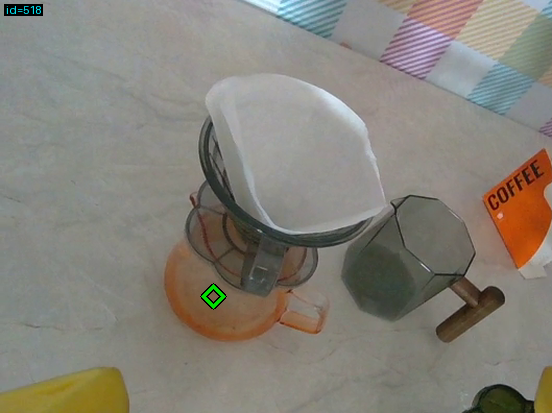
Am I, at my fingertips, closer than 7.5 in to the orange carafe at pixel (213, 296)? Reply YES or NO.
NO

